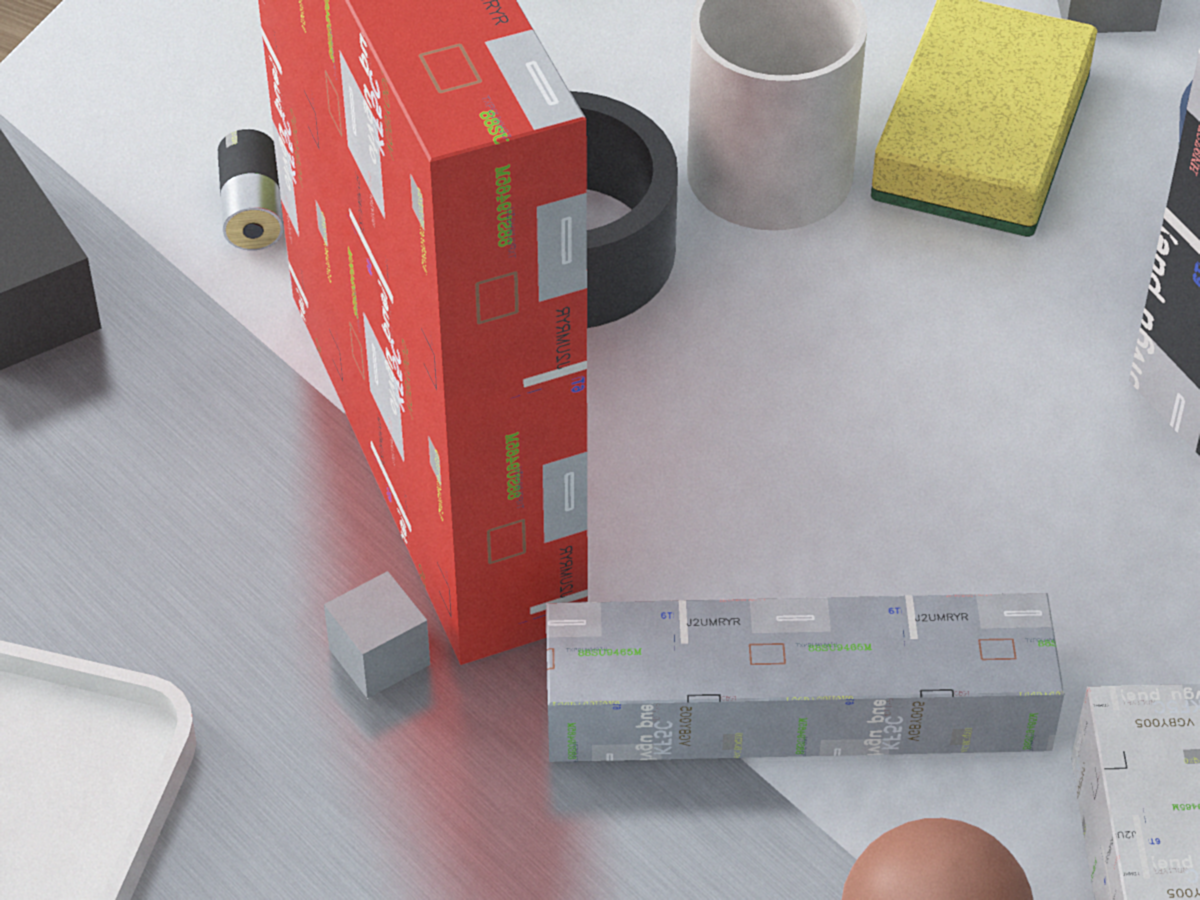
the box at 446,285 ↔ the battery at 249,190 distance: 31.1 cm
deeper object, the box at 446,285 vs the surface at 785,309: The surface at 785,309
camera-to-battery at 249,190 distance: 121.4 cm
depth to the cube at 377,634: 105.7 cm
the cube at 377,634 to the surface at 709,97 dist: 28.9 cm
